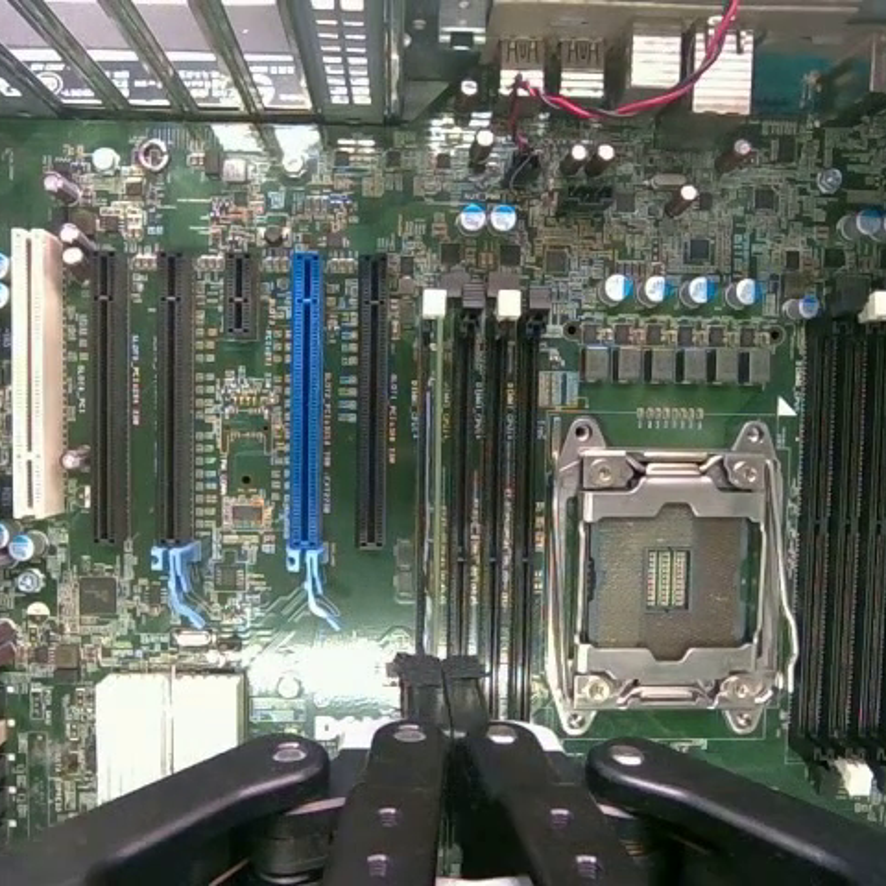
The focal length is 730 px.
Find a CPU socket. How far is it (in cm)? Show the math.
Position in the image: (667, 586)
Endpoints: (671, 451), (671, 707)
Size in pixels = 707 - 451 = 256 px
Physical size ~ 8.3 cm
Distance from the camera = focal length * physical size / size in pixels = 730 * 8.3 / 256 = 23.7 cm
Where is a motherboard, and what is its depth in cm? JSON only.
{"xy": [442, 386], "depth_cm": 23.1}
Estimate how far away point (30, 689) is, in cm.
23.3
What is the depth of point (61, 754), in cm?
23.4
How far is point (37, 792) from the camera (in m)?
0.23
